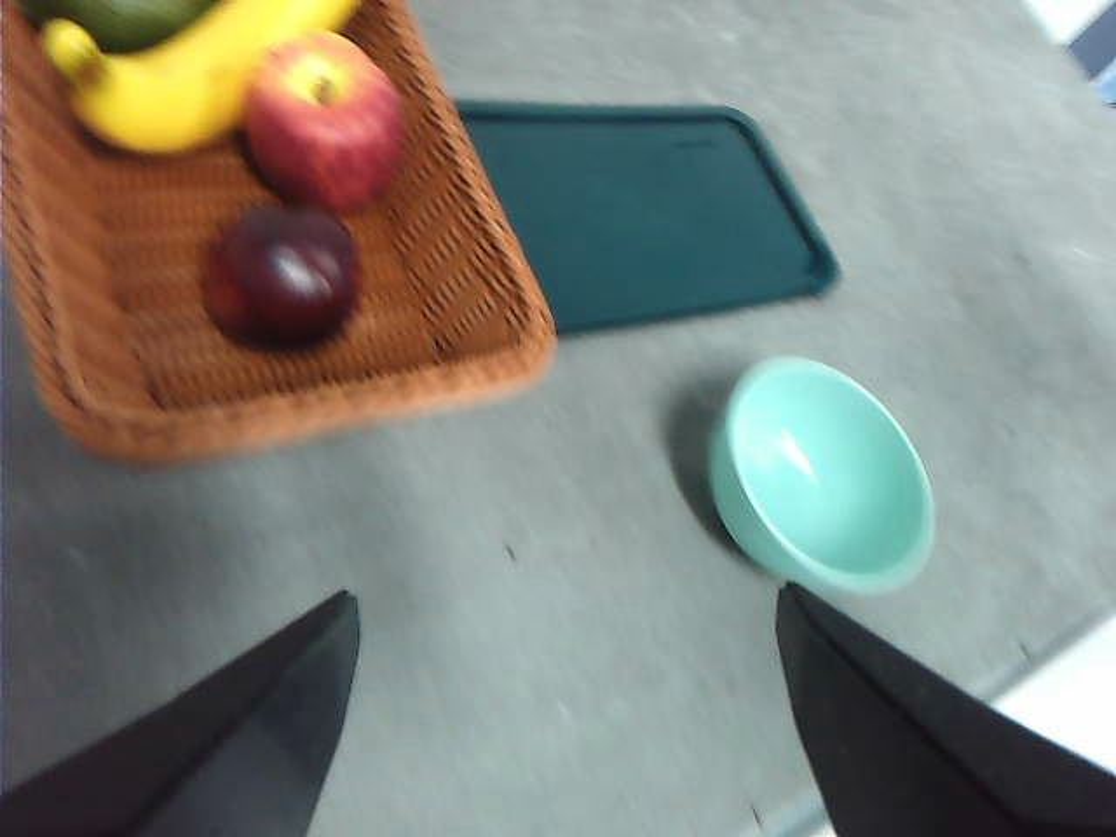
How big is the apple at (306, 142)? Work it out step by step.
Real size ≈ 7.1 cm
Edge pixels: (268, 181), (379, 70)
Apparent size = √((379 - 268)² + (181 - 70)²) = 157 px
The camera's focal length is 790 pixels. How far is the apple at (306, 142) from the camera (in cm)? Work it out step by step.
Distance = focal length · real size / apparent size = 790 · 7.1 / 157 = 35.7 cm
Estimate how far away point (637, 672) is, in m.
0.365
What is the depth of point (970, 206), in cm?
68.0
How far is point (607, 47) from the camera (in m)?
0.573
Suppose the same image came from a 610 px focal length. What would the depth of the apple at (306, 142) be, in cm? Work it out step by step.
Distance = focal length · real size / apparent size = 610 · 7.1 / 157 = 27.6 cm
